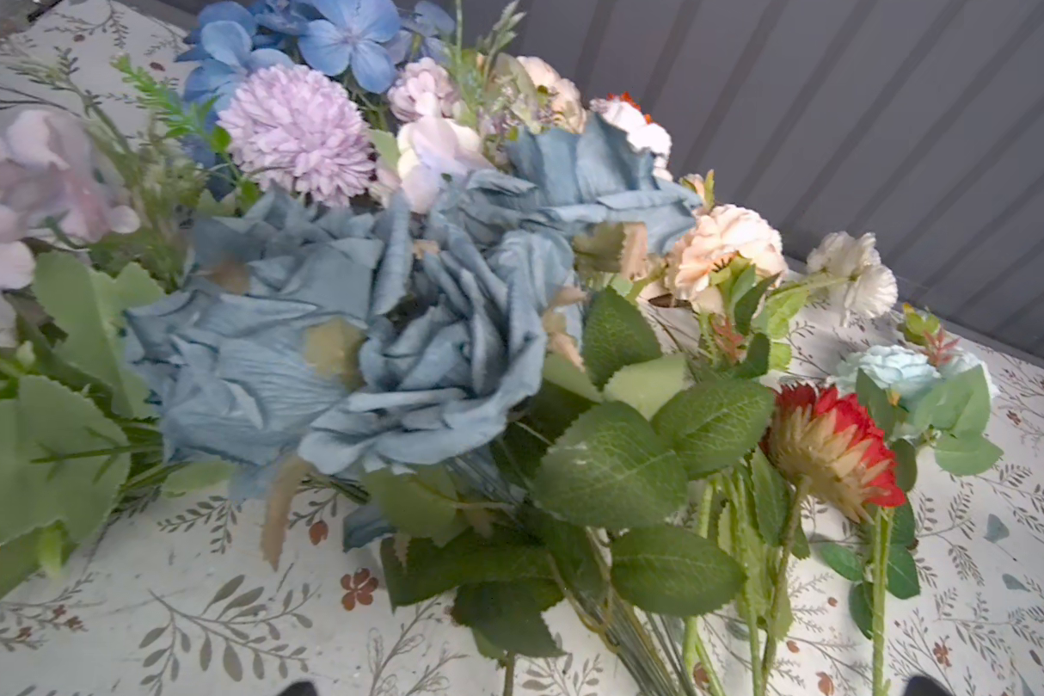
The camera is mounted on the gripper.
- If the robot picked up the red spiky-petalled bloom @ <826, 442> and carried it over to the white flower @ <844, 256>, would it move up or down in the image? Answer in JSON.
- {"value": "up"}
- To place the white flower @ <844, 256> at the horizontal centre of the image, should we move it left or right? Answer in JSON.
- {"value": "left"}
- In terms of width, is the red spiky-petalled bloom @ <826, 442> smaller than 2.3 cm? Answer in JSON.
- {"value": false}
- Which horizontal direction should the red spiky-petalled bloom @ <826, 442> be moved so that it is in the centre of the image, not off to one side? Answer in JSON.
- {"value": "left"}
